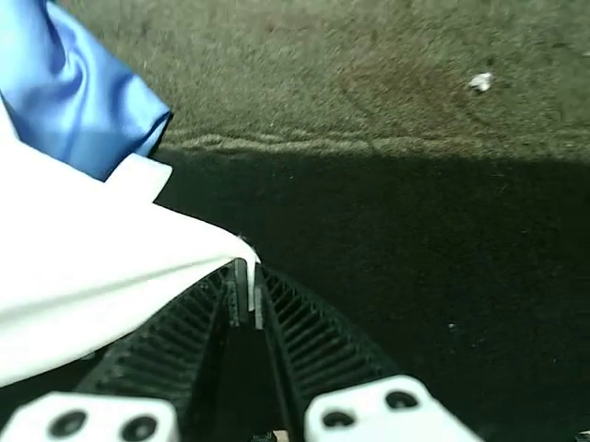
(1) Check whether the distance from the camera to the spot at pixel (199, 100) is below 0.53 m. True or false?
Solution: True
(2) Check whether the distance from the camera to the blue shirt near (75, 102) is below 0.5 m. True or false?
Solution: True
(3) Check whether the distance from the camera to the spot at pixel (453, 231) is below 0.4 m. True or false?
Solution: True
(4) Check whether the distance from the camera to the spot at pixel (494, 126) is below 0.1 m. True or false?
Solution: False
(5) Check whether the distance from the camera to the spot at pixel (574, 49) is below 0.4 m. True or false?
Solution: True
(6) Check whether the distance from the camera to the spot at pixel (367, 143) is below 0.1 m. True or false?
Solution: False
